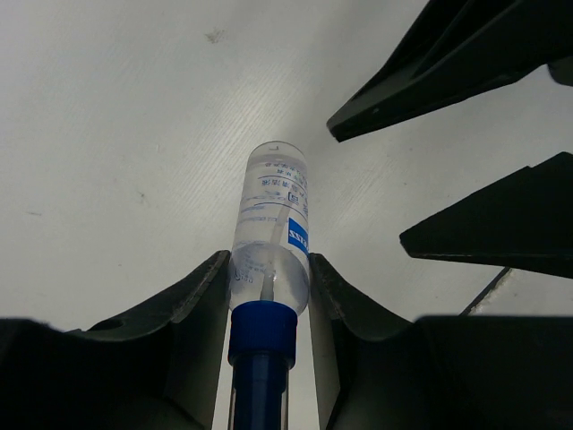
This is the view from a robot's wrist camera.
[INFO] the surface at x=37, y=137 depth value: 392 mm.
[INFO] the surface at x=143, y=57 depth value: 371 mm.
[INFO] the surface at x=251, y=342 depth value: 104 mm.
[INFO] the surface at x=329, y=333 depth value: 81 mm.
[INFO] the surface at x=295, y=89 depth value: 380 mm.
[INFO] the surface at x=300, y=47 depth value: 369 mm.
